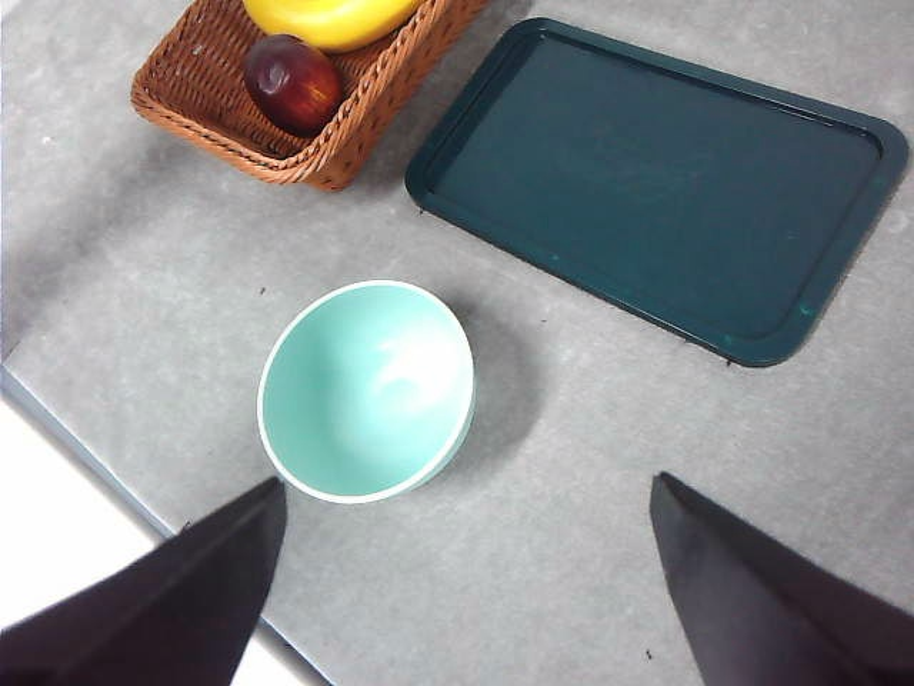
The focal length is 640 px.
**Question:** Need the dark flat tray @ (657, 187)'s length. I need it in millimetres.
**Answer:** 270 millimetres.

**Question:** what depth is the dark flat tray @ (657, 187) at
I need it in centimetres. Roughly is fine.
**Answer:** I'd estimate 39 centimetres.

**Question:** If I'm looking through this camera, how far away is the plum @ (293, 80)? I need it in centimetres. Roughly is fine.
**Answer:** Maybe 43 centimetres.

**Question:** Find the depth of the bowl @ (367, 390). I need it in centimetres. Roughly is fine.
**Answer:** Depth: 39 centimetres.

